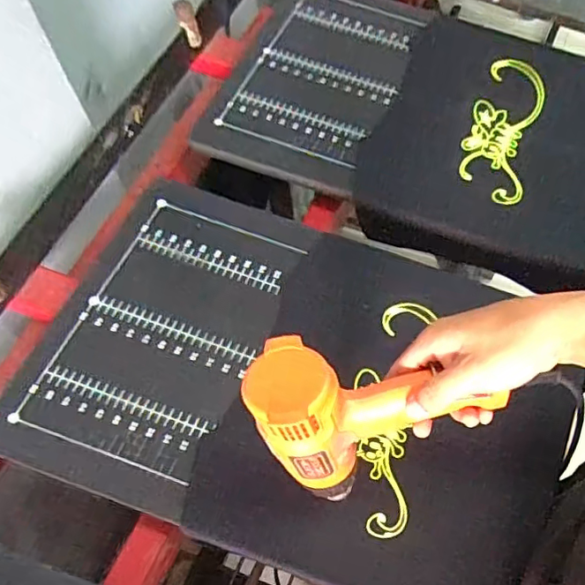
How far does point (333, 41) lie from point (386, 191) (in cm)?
31.4

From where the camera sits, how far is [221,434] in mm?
579

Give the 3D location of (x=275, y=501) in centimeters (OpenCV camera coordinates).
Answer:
(-1.7, 21.9, 53.2)

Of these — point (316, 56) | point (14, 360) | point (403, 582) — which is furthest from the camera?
point (316, 56)

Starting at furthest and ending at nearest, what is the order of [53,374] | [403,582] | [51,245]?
[51,245] > [53,374] > [403,582]

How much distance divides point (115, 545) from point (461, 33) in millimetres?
908

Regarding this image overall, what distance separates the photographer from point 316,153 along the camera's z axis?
0.822 meters

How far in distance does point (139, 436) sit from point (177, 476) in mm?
64

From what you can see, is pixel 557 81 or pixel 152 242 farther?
pixel 557 81

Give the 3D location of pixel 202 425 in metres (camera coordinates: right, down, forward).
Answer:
(-0.095, 0.150, 0.590)

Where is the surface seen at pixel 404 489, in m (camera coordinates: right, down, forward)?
(0.119, 0.210, 0.526)

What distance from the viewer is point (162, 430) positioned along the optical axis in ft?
1.943

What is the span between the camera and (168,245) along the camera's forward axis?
743mm

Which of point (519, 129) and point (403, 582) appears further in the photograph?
point (519, 129)

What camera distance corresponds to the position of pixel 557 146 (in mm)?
804

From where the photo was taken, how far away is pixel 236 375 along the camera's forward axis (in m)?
0.621

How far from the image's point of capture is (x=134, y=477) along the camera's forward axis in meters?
0.565

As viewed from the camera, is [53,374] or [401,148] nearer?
[53,374]

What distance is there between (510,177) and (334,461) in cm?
55.1

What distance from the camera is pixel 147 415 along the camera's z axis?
1.992 ft

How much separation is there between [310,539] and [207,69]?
75.2cm

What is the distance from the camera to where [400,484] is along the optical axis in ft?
1.728

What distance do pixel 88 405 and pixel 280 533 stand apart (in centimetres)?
25.7
